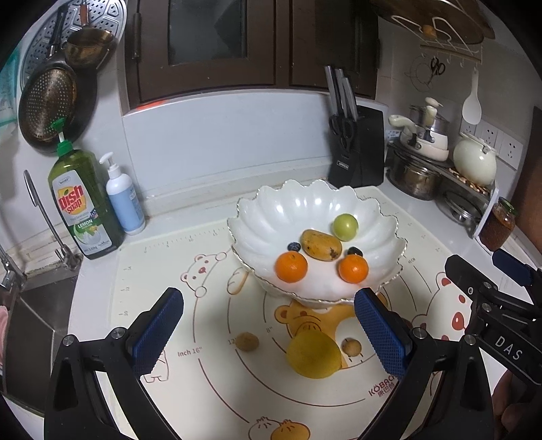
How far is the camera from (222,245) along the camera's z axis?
14.83 inches

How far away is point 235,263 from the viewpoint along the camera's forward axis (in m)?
0.34

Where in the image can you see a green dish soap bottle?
(84, 203)

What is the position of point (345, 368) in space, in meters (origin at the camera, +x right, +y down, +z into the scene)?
(0.094, 0.171, 0.203)

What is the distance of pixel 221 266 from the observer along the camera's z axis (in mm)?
337

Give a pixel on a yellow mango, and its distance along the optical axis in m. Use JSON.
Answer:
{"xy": [320, 244], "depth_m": 0.315}

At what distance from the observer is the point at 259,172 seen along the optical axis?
514mm

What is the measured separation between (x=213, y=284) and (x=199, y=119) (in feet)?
1.10

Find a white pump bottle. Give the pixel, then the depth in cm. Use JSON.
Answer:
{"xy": [123, 196], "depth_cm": 33.7}

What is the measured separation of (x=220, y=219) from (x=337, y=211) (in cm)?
24.6

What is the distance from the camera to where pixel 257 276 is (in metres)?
0.23

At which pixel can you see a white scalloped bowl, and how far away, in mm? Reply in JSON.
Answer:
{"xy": [271, 217], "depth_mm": 398}

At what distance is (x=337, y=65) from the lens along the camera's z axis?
0.46 meters

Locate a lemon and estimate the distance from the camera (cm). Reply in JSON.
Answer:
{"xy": [313, 354], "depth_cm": 17.8}

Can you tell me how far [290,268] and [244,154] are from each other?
31.7 centimetres

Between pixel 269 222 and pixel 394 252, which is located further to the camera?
pixel 269 222

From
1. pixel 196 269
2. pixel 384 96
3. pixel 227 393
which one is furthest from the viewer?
pixel 384 96

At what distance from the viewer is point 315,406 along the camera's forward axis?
168mm

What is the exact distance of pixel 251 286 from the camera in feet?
1.01

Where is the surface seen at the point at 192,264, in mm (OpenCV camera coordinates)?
(-131, 60, 338)

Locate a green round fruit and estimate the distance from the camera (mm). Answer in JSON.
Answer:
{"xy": [345, 227], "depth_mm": 347}

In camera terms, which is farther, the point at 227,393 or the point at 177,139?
the point at 177,139

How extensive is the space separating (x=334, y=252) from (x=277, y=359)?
0.581 ft
